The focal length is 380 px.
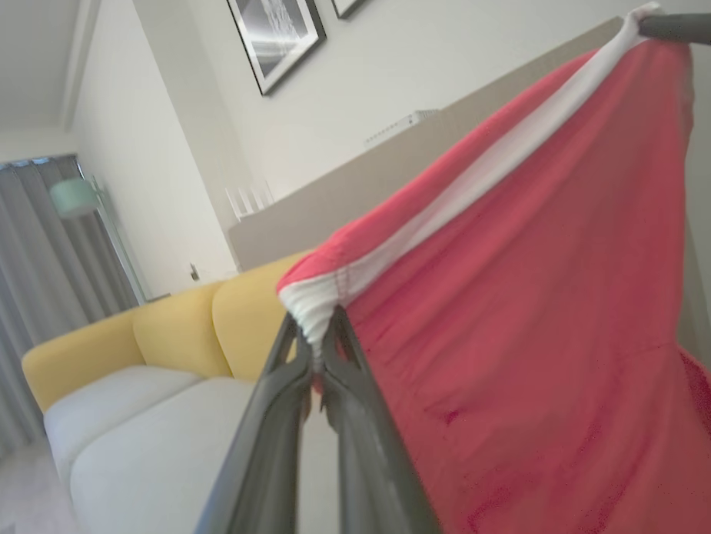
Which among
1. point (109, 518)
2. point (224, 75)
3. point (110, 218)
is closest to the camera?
point (109, 518)

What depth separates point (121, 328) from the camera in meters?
2.190

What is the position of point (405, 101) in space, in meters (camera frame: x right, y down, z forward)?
(0.157, -0.525, 1.246)

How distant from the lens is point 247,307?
1.189 m

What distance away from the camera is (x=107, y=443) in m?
0.979

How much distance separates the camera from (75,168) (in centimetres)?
295.3

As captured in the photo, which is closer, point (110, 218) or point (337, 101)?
point (337, 101)

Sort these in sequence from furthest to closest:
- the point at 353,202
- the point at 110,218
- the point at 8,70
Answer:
the point at 110,218, the point at 8,70, the point at 353,202

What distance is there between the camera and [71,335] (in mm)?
2082

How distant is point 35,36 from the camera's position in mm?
1975

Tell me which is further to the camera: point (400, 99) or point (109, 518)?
point (400, 99)

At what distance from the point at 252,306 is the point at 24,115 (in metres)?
2.869

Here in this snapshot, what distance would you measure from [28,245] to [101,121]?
46.36 inches

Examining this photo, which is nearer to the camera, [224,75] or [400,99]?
[400,99]

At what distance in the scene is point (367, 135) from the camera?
1371 millimetres

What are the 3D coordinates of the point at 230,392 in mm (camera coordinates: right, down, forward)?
(-375, 380, 1083)

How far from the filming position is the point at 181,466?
70.7 centimetres

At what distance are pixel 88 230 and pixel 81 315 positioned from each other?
0.714m

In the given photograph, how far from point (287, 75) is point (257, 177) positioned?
51.6 centimetres

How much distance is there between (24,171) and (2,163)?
0.479ft

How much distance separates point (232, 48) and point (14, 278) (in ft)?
7.833

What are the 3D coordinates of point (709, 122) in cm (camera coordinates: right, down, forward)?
(74.5, -30.3, 84.8)

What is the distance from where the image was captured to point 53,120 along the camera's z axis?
2773 mm
